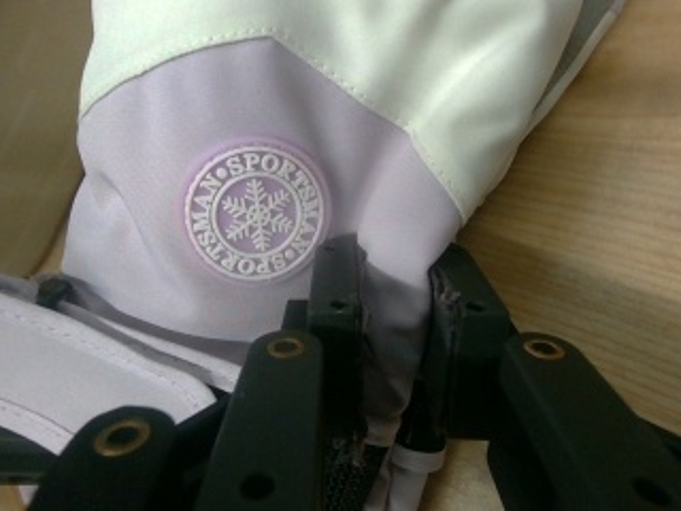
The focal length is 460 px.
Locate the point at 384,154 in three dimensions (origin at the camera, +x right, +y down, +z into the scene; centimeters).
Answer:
(0.8, -1.9, 8.9)

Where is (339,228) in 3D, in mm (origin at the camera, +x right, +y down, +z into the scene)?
(0, -5, 95)

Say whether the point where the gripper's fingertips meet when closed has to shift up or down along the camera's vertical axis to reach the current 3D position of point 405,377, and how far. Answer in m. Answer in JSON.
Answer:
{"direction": "down", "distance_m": 0.017}

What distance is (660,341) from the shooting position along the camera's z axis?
0.10 meters

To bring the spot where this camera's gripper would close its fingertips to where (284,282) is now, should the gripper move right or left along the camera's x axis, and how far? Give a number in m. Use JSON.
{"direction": "left", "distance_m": 0.021}

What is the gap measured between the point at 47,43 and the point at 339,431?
0.746 ft

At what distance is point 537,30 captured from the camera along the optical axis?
80 mm

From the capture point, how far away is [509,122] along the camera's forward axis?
0.08 meters

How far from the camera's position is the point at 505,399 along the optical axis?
73mm

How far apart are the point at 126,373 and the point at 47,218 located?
184 millimetres

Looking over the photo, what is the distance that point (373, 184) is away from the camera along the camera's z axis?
0.09m

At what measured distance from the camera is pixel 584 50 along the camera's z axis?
127 millimetres

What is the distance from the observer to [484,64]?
81 millimetres

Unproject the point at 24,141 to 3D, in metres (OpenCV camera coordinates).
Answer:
(-0.148, -0.053, 0.215)

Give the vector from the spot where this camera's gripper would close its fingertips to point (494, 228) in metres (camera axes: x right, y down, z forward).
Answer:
(0.034, -0.014, 0.017)

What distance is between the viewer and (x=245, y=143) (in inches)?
3.41

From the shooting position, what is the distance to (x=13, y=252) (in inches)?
8.87

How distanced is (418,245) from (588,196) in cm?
5.9

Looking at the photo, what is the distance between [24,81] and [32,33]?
0.071 feet

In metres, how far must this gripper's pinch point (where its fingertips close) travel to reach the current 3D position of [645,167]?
0.07

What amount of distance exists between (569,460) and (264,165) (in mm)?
68
